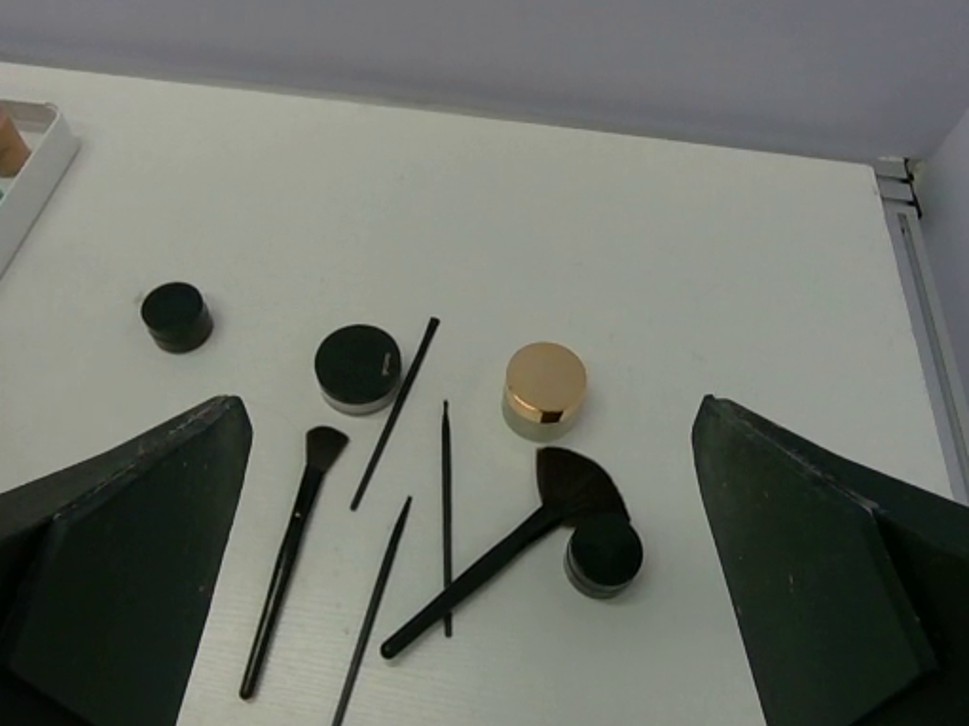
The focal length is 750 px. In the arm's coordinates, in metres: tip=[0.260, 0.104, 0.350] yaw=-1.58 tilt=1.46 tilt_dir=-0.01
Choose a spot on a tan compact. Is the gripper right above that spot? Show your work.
Tan compact: pixel (545, 376)
Going straight down, the gripper lands at: (449, 681)
Gap right in the image ≈ 0.060 m
Gap up in the image ≈ 0.184 m
Image right, in the arm's axes = (cos(yaw), sin(yaw)) = (cos(-1.58), sin(-1.58)) = (-0.009, -1.000)
Image up, in the arm's axes = (-sin(yaw), cos(yaw)) = (1.000, -0.009)
Move = gap right × image right + gap up × image up = 0.060 × (-0.009, -1.000) + 0.184 × (1.000, -0.009) = (0.183, -0.062) m
New position = tip + move = (0.260, 0.104) + (0.183, -0.062) = (0.443, 0.042) m
Length of the move = √(0.183² + (-0.062)²) = 0.193 m
Lined up (within 0.02 m)? 0.193 ≥ 0.02, so no
